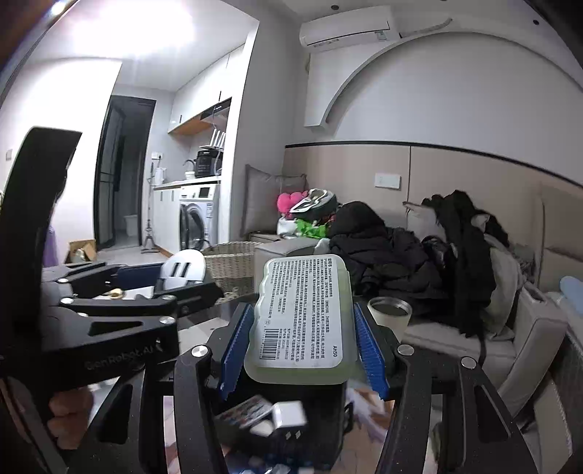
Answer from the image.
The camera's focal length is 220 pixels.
1. Work out how far the surface at x=135, y=188 is from the camera's viewpoint. Roughly is fine. Tell me briefly.
Maybe 250 centimeters.
2. How far does the surface at x=398, y=146 sit from the surface at x=217, y=78? Roughly is fine. Tell me briefly.
It's about 197 centimeters.
3. Order the surface at x=276, y=349 and the surface at x=452, y=290 by distance to the camera: which is closest? Tell me briefly.
Going with the surface at x=276, y=349.
